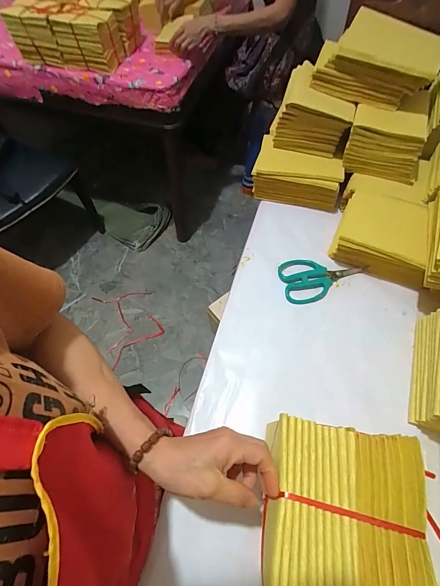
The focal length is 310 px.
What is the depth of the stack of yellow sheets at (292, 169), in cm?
62.5
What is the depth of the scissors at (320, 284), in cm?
53.7
